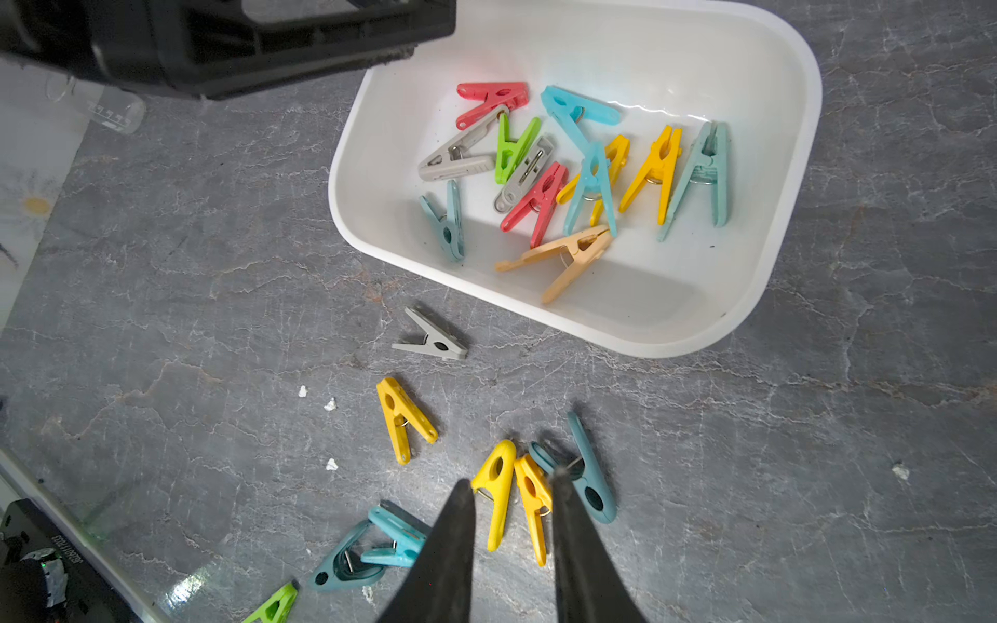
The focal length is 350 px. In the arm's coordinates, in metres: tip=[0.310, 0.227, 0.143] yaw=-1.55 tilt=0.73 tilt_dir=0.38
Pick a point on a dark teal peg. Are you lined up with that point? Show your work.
Dark teal peg: at (591, 474)
Where the gripper would land if lowered straight down: (571, 437)
Offset right in the image ≈ 0.012 m
Offset up in the image ≈ -0.016 m
Image right, in the arm's axes = (cos(yaw), sin(yaw)) = (cos(-1.55), sin(-1.55)) = (0.021, -1.000)
Image up, in the arm's axes = (-sin(yaw), cos(yaw)) = (1.000, 0.021)
Move = offset right * image right + offset up * image up = 0.012 * (0.021, -1.000) + (-0.016) * (1.000, 0.021) = (-0.016, -0.012) m
Goal = tip + move = (0.310, 0.227) + (-0.016, -0.012) = (0.294, 0.215) m
Distance to move = sqrt((-0.016)^2 + (-0.012)^2) = 0.02000 m
Lined up (within 0.02 m)? 0.02000 >= 0.02, so no
